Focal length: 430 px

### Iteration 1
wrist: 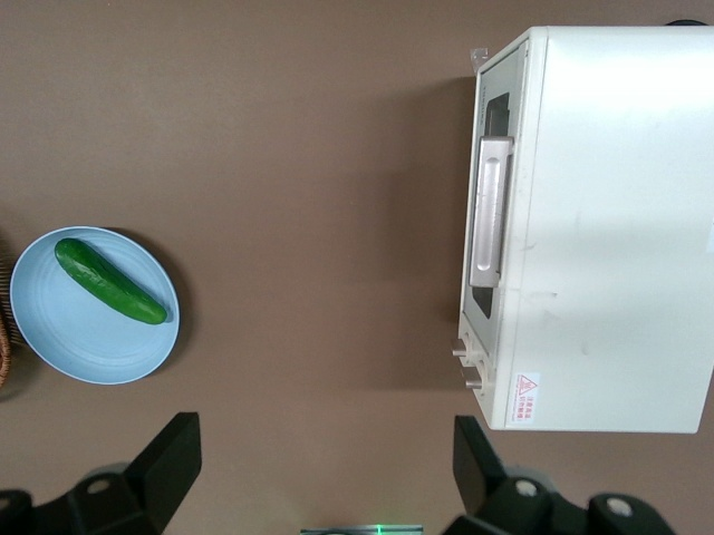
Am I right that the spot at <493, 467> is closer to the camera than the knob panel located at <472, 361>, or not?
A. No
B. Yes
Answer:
B
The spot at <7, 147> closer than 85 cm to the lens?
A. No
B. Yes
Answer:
B

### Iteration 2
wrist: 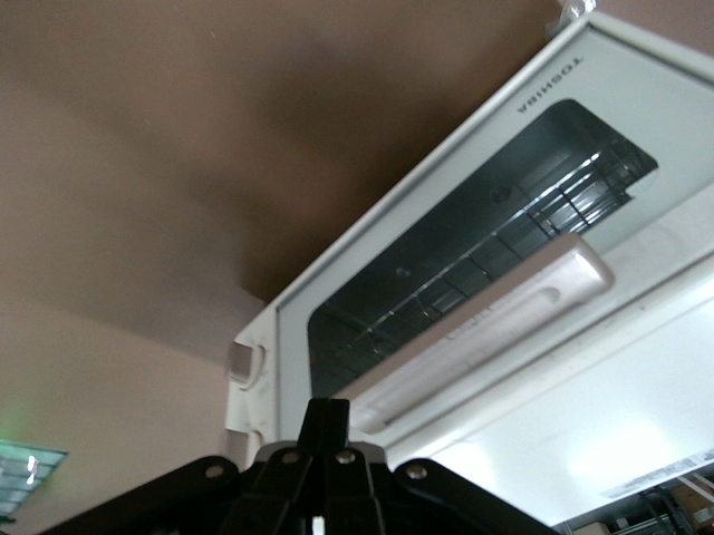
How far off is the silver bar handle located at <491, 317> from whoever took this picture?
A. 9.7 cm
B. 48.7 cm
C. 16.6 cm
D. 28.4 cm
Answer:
C

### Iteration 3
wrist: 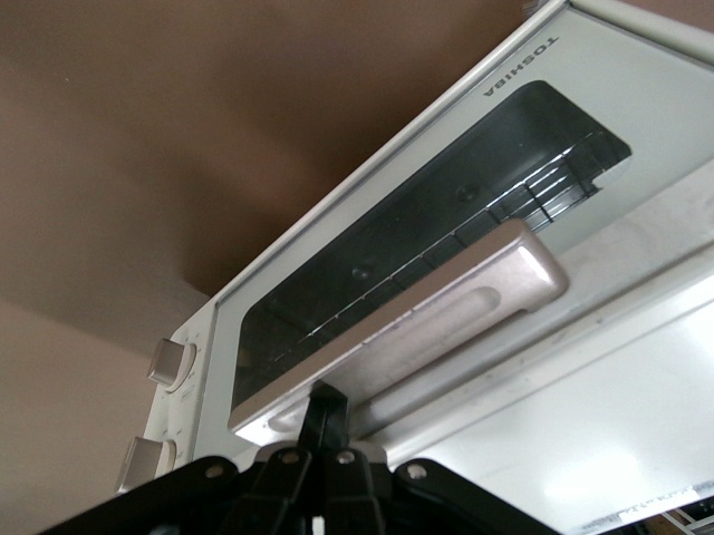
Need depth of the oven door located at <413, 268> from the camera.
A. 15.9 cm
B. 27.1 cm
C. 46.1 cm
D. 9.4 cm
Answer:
B
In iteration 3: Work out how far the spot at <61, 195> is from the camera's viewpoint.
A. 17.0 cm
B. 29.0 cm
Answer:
B
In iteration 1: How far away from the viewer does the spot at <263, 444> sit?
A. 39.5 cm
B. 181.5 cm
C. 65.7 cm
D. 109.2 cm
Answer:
C

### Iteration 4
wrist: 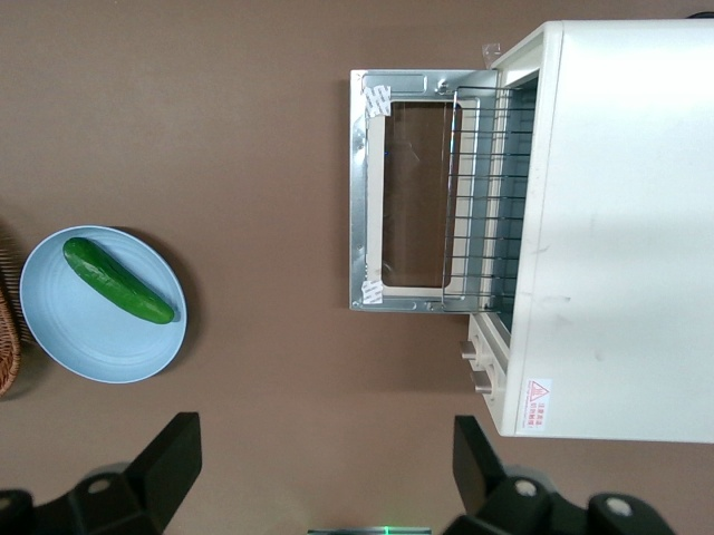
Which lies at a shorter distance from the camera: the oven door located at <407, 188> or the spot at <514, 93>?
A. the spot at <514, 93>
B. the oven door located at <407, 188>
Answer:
A
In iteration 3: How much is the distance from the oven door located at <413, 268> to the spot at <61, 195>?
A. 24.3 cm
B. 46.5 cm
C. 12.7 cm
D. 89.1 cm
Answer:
A
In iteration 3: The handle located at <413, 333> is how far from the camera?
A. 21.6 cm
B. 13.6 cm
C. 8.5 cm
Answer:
B
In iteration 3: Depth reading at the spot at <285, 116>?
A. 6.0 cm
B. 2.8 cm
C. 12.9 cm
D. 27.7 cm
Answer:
D
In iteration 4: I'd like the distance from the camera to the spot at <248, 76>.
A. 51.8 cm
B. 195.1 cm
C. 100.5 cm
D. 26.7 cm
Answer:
A
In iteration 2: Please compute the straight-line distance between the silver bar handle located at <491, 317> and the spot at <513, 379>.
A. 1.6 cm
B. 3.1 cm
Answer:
B
